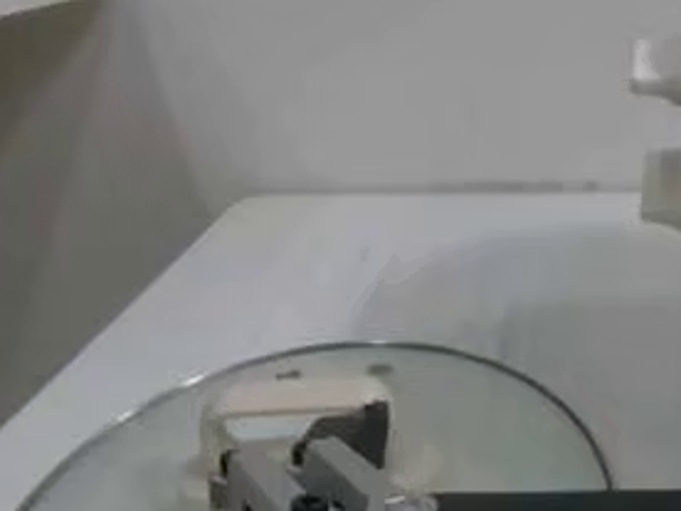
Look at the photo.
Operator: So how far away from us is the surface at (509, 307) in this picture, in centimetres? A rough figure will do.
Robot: About 55 centimetres from the camera.
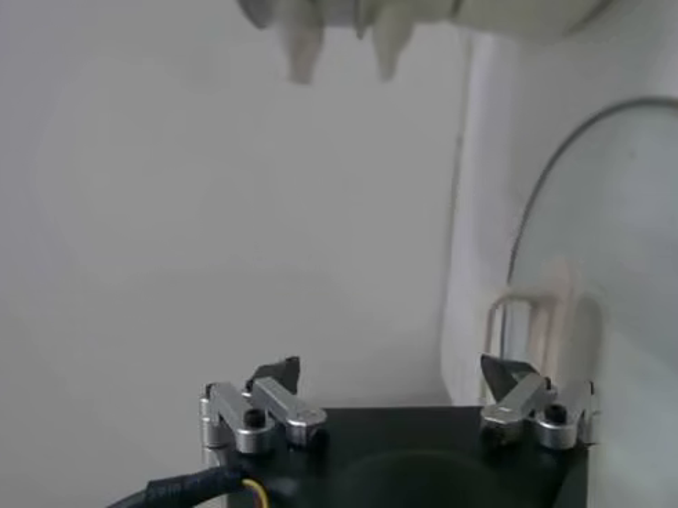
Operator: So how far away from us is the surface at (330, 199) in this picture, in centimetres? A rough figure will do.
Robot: About 65 centimetres from the camera.
